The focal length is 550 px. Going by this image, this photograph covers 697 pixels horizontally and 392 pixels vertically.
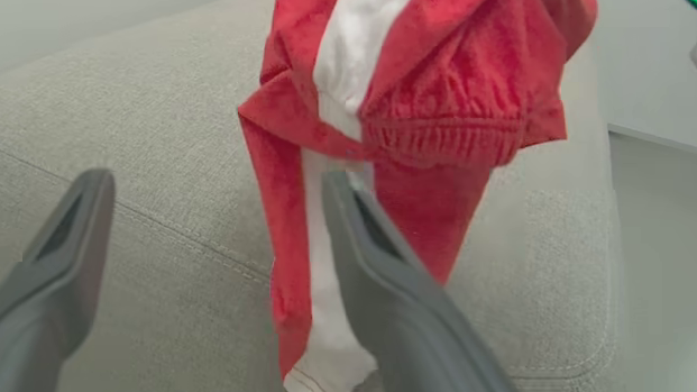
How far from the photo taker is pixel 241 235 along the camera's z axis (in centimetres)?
32.4

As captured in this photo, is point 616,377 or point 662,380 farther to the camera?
point 662,380

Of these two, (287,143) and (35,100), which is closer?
(287,143)

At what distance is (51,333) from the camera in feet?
0.23

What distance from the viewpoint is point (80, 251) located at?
76 millimetres

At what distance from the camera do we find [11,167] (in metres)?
0.35

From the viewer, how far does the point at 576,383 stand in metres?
0.31

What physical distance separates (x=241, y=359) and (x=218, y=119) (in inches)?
6.95

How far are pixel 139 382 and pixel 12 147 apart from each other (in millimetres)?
191

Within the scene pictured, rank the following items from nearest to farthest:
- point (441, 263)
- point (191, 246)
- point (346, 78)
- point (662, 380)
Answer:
point (346, 78) < point (441, 263) < point (191, 246) < point (662, 380)

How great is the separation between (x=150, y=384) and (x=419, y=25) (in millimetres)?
286

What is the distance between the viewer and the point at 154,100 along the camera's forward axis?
16.01 inches

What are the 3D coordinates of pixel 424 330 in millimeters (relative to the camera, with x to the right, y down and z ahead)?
(9, 16, 71)

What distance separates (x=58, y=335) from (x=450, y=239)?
17.5 centimetres

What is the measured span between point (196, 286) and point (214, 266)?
16mm

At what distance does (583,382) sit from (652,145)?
1.42 metres

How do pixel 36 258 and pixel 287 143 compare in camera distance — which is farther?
pixel 287 143

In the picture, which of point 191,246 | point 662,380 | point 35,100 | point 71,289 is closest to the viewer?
point 71,289

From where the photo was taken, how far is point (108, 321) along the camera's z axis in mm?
338

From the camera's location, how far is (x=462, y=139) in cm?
18.4

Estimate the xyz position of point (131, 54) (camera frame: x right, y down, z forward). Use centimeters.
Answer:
(-20.3, -13.3, 48.1)

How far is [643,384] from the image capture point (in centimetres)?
80.1

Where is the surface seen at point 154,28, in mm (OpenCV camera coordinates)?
(-213, -186, 567)
